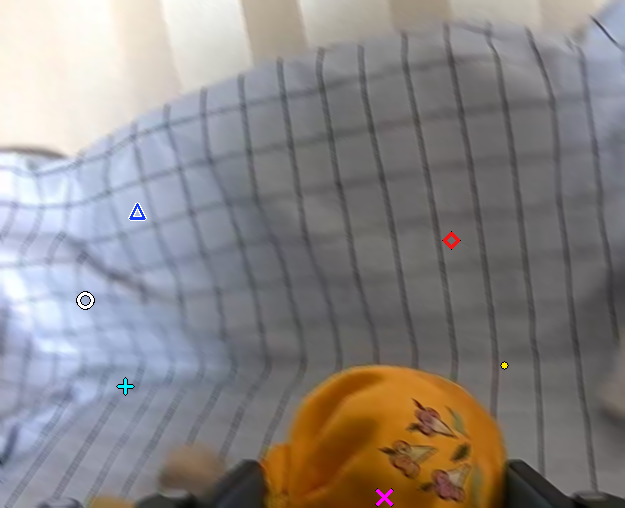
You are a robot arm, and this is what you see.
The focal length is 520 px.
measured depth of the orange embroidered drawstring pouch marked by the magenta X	105 millimetres
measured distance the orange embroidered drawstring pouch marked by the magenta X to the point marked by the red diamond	315 millimetres
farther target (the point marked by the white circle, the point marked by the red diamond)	the point marked by the white circle
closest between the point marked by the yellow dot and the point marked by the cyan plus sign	the point marked by the yellow dot
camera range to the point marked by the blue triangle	452 millimetres
